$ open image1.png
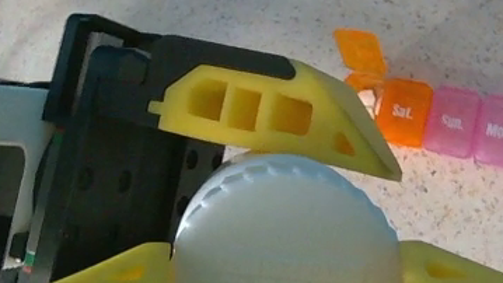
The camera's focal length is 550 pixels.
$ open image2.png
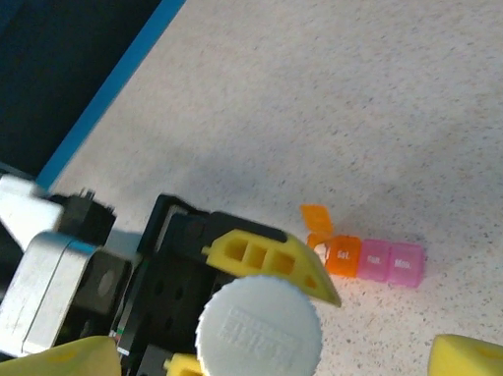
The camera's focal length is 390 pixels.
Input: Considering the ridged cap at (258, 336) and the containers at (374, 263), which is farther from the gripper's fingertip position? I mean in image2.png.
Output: The containers
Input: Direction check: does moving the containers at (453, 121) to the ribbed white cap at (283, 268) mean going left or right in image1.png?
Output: Left
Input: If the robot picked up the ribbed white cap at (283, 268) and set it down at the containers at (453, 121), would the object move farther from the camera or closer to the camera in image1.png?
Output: Farther
